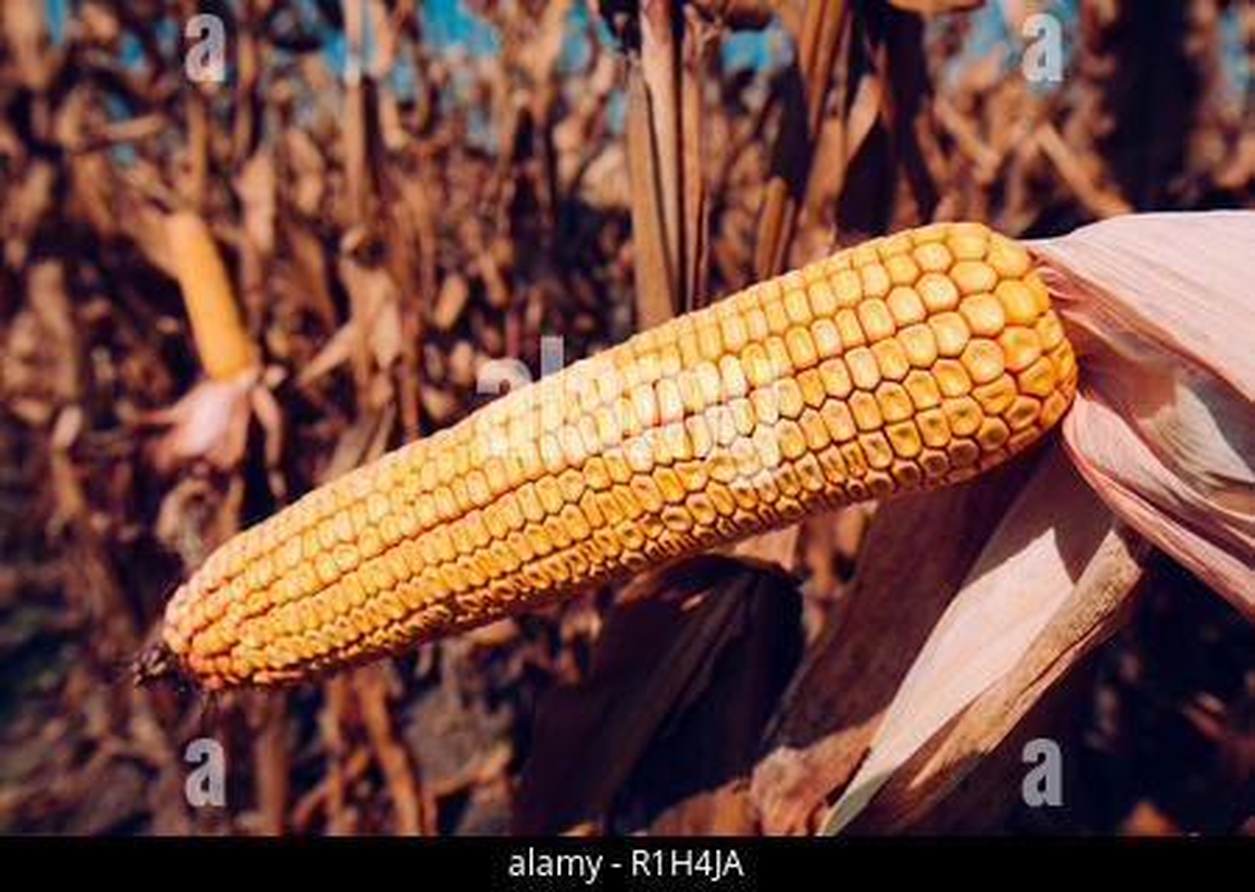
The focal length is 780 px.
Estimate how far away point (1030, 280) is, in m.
0.140
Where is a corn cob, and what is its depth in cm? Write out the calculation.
Position in the image: (651, 458)
Edges: (165, 642), (1044, 308)
Size in the image = sqrt((1044 - 165)^2 + (642 - 308)^2) = 940 px
Physical size: about 18.7 cm
Depth = focal length * physical size / size in the image = 780 * 18.7 / 940 = 15.5 cm
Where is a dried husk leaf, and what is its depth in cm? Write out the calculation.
Position in the image: (999, 639)
Edges: (838, 832), (1100, 503)
Size in the image = sqrt((1100 - 838)^2 + (832 - 503)^2) = 421 px
Physical size: about 9.3 cm
Depth = focal length * physical size / size in the image = 780 * 9.3 / 421 = 17.2 cm
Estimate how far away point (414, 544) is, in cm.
17.4
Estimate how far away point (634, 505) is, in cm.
15.9
